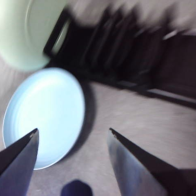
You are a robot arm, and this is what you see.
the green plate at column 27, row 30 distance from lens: 0.286 meters
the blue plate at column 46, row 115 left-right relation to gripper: left
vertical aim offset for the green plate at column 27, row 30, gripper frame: up: 0.065 meters
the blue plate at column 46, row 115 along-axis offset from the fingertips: 0.225 meters
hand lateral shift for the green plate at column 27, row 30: left: 0.071 meters
